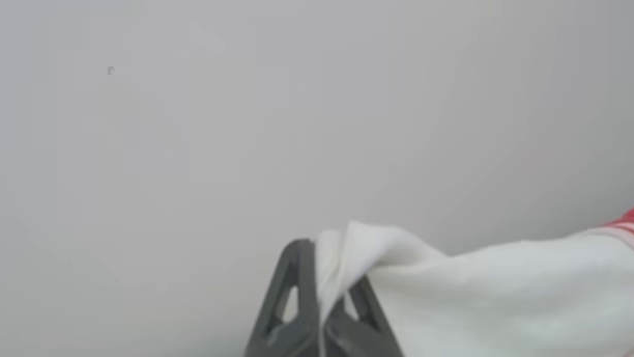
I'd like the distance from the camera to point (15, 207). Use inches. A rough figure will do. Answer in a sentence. From the lens, point (15, 207) is about 19 in away.
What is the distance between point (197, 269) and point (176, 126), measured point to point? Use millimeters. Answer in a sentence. The distance from point (197, 269) to point (176, 126) is 187 mm.
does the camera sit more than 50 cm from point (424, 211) Yes.
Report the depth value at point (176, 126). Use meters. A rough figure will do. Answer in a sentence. The z-distance from the camera to point (176, 126) is 0.47 m.
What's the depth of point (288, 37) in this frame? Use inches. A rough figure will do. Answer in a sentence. The distance between the lens and point (288, 37) is 17 in.
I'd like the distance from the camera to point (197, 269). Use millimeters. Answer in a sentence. The distance from the camera to point (197, 269) is 581 mm.
